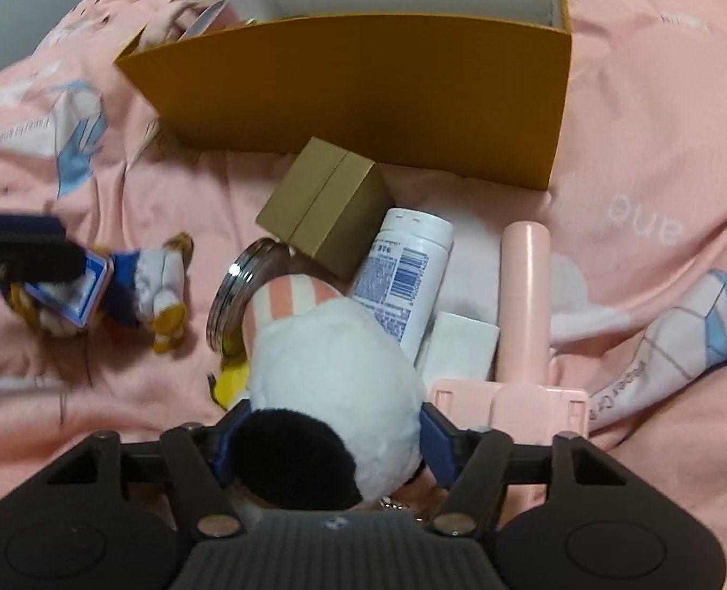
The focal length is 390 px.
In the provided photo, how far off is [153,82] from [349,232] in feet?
0.636

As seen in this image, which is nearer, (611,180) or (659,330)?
(659,330)

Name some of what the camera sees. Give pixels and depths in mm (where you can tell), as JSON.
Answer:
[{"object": "white plush toy", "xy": [334, 367]}, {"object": "white bottle", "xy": [404, 275], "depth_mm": 206}, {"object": "pink tube", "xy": [524, 297], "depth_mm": 191}, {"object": "white block", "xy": [463, 348], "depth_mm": 190}, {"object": "brown cardboard box", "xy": [323, 206], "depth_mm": 200}, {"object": "pink holder", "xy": [511, 401]}]

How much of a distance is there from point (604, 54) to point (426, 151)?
0.204 m

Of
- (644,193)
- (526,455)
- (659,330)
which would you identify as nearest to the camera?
(526,455)

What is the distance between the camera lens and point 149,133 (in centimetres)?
29.2

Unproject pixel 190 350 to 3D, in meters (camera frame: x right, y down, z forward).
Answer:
(-0.104, 0.033, 0.222)

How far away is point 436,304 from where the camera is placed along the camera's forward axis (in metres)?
0.213

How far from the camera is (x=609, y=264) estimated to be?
19.0cm

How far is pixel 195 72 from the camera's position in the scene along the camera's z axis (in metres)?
0.219

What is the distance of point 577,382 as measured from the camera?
18.4 centimetres

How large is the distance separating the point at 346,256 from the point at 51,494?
0.614 feet

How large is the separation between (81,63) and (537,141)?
37.3 centimetres

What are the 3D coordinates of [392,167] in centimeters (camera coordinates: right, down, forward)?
(2.0, -8.5, 25.7)

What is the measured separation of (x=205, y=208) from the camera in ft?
0.886

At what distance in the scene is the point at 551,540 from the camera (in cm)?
4.8

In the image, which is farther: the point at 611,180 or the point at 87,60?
the point at 87,60

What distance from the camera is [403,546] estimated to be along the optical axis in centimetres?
5.0
